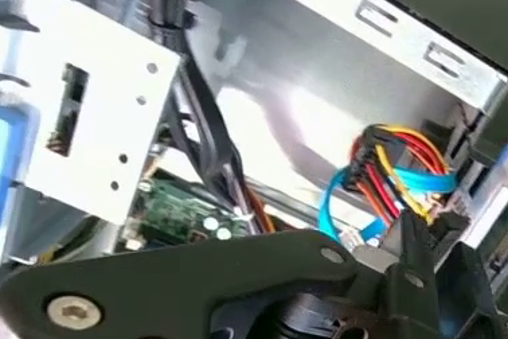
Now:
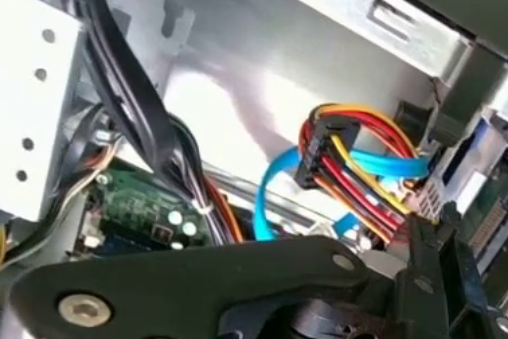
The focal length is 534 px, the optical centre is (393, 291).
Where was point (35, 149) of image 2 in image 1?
[128, 163]
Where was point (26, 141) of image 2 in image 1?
[122, 156]
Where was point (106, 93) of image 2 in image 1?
[173, 111]
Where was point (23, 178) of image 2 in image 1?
[115, 187]
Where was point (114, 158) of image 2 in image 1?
[158, 168]
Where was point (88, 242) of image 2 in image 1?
[129, 245]
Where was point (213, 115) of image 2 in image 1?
[248, 129]
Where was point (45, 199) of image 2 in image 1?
[130, 206]
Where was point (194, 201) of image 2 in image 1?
[236, 208]
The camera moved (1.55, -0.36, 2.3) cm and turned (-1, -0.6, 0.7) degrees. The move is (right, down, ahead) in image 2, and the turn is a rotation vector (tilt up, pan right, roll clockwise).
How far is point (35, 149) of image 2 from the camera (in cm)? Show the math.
In image 1: (128, 163)
Lens distortion: small
With the camera's turn undone = (128, 163) rotated by (1, 0.6, -0.7) degrees = (132, 157)
Parallax in x = 132 - 35 = 97 px
Pixels from centre = 132 - 393 = -261 px
Depth = (focal length × move right - pixels from centre × move ahead) / parallax = (534 × 1.55 - (-261) × 2.3) / 97 = (827.7 - (-600.3)) / 97 = 1428 / 97 = 14.7 cm
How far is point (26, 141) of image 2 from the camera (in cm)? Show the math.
In image 1: (122, 156)
Lens distortion: too large to triangulate
Estimated depth ≈ 14.3 cm
